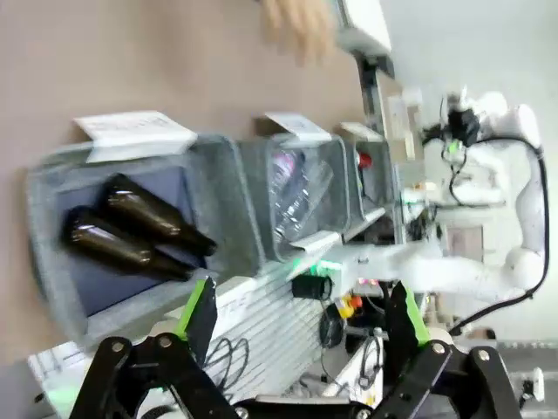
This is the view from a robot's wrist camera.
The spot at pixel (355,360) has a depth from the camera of 988 mm.
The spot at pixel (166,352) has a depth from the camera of 94 mm.
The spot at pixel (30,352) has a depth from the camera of 286 mm.
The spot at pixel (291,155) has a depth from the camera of 663 mm.
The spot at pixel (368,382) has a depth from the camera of 1037 mm.
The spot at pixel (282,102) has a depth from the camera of 741 mm.
